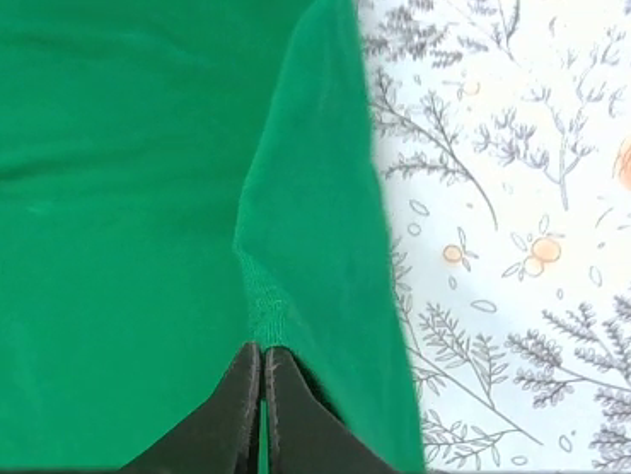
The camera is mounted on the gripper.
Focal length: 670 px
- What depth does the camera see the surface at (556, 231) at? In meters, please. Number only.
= 0.321
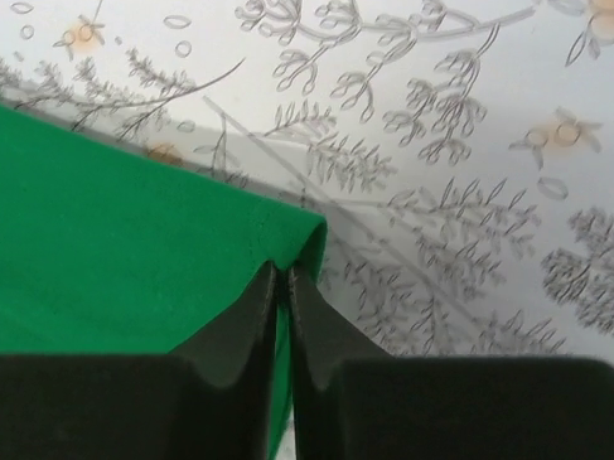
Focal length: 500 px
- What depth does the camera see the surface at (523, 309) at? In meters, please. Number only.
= 0.166
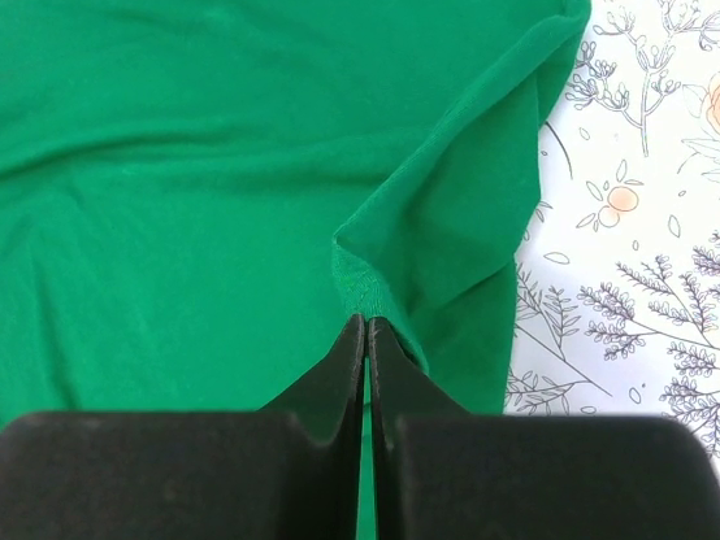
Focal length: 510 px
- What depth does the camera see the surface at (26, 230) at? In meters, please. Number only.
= 0.348
